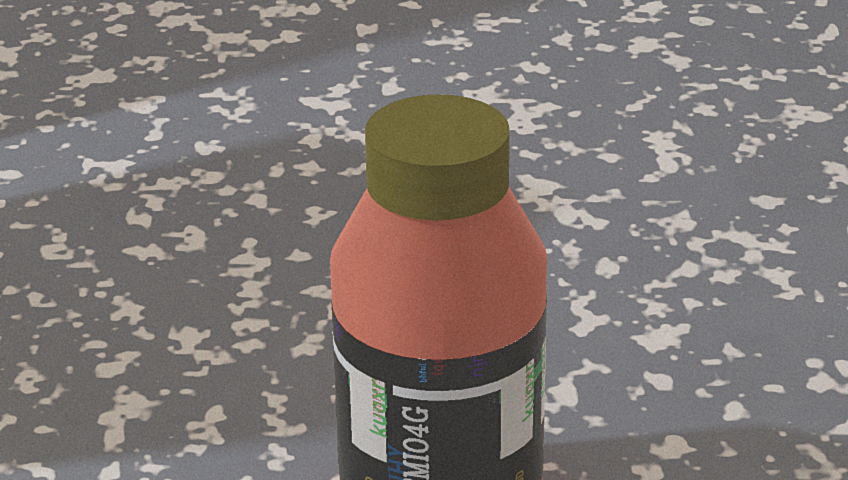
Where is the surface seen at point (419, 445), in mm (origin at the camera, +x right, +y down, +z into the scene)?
(-1, 44, 474)

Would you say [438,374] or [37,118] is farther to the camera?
[37,118]

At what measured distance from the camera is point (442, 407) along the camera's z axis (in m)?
0.468

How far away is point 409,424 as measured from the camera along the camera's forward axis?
47.1cm

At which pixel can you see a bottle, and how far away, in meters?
[439, 304], 0.455 meters

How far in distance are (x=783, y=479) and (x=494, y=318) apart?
0.341 ft

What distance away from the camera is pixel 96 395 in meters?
0.556

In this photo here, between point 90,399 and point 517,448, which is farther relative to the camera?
point 90,399

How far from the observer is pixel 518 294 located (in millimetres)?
461

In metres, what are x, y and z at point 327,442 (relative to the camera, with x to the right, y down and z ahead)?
(-0.023, 0.049, 0.538)

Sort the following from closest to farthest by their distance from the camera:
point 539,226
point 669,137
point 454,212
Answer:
point 454,212 < point 539,226 < point 669,137

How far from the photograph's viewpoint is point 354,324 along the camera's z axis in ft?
1.531

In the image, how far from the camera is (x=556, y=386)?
55.6 cm

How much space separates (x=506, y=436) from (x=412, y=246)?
51 mm

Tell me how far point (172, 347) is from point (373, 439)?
11.0cm

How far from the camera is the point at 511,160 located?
652 mm

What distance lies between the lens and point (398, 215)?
1.496ft

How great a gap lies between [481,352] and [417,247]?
27mm
